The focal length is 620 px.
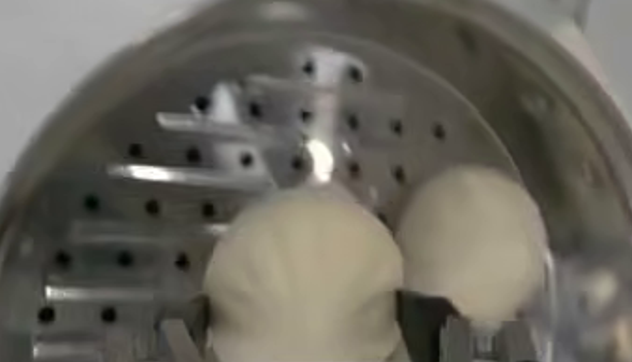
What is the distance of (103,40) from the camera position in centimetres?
39.2

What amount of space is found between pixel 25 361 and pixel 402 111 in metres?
0.203

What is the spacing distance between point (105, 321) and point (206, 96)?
0.105m

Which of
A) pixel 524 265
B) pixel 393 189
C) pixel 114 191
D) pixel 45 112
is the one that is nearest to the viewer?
pixel 114 191

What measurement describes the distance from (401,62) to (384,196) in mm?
67

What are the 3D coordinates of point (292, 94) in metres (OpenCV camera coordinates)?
(-0.011, -0.040, 0.285)

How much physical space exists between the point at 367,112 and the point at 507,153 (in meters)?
0.082

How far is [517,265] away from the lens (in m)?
0.277

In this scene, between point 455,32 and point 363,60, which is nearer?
point 455,32

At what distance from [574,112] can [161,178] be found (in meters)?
0.180

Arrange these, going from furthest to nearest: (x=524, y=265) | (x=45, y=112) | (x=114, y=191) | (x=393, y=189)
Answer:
(x=45, y=112) > (x=393, y=189) > (x=524, y=265) > (x=114, y=191)

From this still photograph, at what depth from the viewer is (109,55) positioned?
0.394 meters

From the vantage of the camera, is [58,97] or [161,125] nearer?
[161,125]

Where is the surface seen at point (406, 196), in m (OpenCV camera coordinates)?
(0.044, 0.008, 0.309)

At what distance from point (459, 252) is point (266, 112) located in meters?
0.106

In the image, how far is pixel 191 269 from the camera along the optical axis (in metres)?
0.264

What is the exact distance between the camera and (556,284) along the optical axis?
33.2 cm

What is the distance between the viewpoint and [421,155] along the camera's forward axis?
313 mm

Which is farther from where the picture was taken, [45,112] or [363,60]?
[45,112]

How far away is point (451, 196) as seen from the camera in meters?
0.288

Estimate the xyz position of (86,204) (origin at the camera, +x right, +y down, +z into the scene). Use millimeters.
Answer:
(-95, 10, 248)

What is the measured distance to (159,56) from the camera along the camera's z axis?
0.196m

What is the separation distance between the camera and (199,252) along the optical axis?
0.265 m
